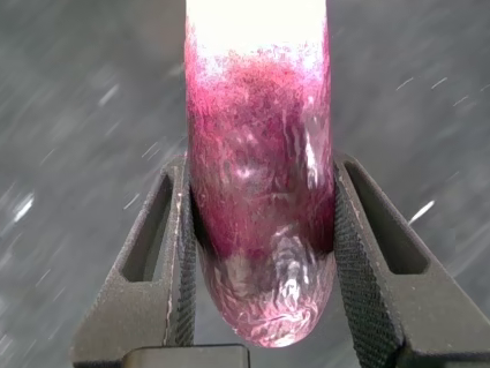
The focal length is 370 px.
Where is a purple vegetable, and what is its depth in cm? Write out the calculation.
Pixel: (261, 201)
Endpoints: (191, 160), (332, 154)
Apparent span = √((332 − 191)² + (160 − 154)²) = 141 px
Actual span ≈ 4.0 cm
Distance = focal length × actual span / apparent span = 370 × 4.0 / 141 = 10.5 cm
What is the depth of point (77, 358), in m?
0.066
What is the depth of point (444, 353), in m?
0.064
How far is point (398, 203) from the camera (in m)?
0.234
